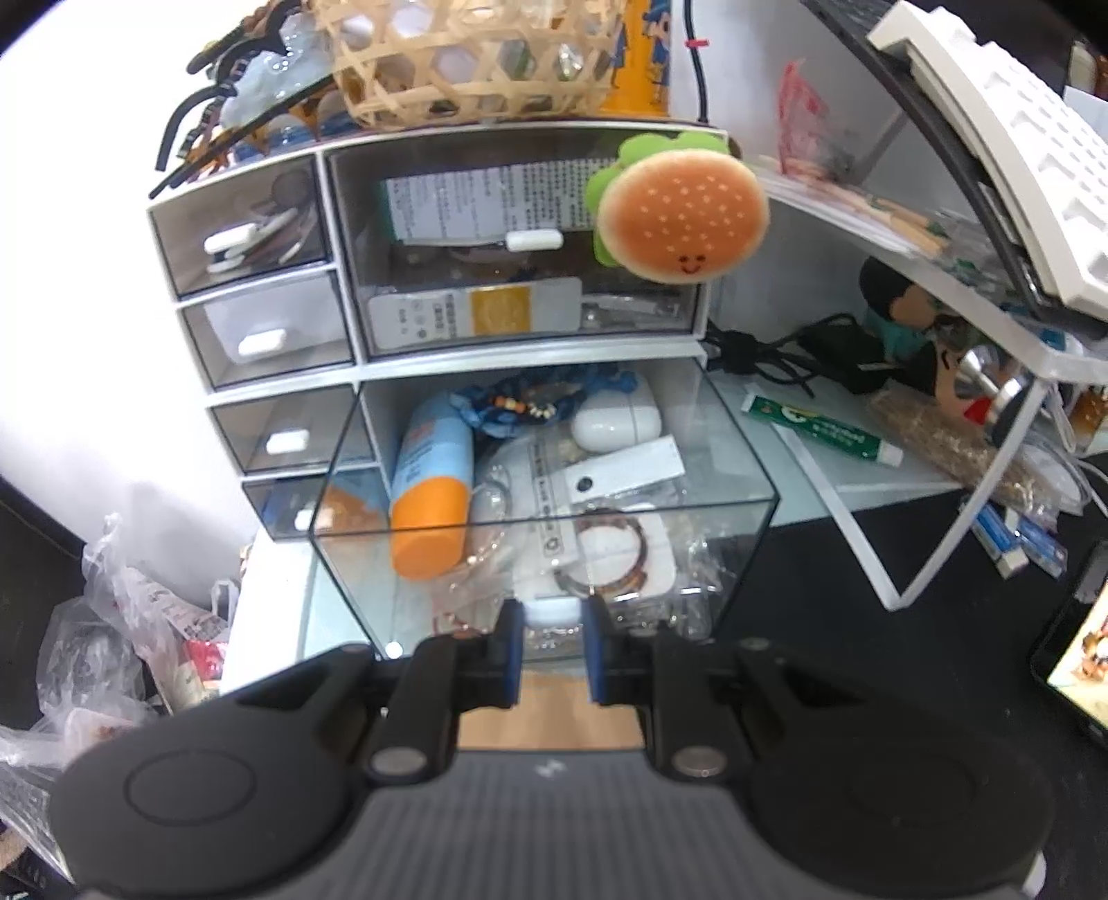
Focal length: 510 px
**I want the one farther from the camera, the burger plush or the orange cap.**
orange cap

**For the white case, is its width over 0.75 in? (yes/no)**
yes

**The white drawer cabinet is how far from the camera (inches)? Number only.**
8.0

